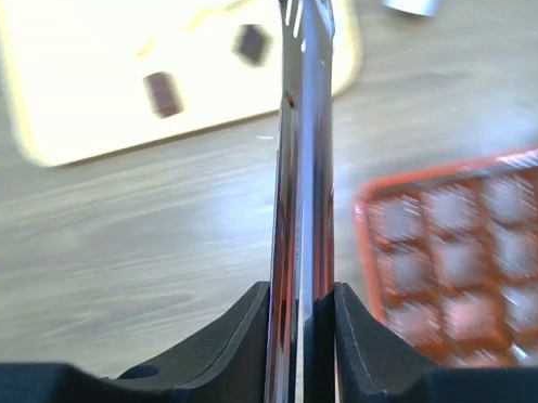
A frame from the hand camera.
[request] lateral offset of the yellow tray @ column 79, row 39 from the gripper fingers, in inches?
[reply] 8.2 left
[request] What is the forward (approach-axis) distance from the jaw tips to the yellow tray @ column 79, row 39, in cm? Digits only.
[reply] 30.0
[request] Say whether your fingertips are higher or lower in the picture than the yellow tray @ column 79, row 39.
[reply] lower
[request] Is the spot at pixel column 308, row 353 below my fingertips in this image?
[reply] yes
